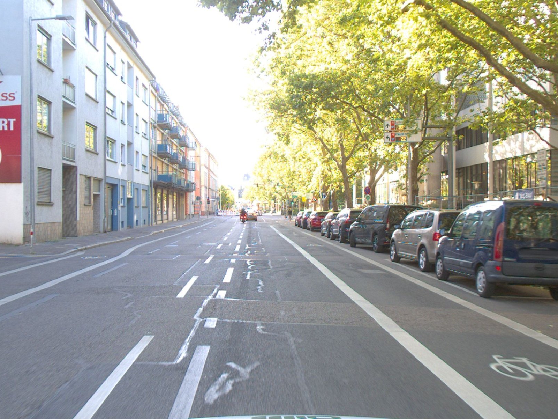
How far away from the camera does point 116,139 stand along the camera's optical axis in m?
36.9

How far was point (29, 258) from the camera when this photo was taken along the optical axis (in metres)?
17.5

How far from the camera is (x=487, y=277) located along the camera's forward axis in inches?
416

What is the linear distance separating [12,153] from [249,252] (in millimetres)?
10389

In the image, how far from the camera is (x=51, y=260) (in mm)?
16630

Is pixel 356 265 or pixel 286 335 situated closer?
pixel 286 335

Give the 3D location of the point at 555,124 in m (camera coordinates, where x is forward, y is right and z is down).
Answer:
(40.59, 19.70, -5.77)

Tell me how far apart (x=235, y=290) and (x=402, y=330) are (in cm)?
394

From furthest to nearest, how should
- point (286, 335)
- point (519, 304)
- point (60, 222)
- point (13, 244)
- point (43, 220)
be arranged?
point (60, 222)
point (43, 220)
point (13, 244)
point (519, 304)
point (286, 335)

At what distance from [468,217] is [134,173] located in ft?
113

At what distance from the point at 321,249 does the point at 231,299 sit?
11.7 metres

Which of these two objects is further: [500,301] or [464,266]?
[464,266]

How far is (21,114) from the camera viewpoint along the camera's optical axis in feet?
71.8

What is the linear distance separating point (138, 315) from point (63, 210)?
74.4ft

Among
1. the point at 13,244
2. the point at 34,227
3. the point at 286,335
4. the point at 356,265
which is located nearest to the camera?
the point at 286,335

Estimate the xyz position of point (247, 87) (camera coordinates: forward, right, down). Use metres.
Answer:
(52.30, -2.94, -10.79)

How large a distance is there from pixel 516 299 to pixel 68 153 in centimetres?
2315

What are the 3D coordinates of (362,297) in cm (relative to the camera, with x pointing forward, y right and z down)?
(975, 143, 144)

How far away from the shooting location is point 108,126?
3506 cm

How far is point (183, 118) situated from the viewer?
75876 millimetres

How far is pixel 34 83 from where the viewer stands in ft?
75.4

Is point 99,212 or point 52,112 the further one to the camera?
point 99,212

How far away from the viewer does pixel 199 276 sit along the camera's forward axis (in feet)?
40.4
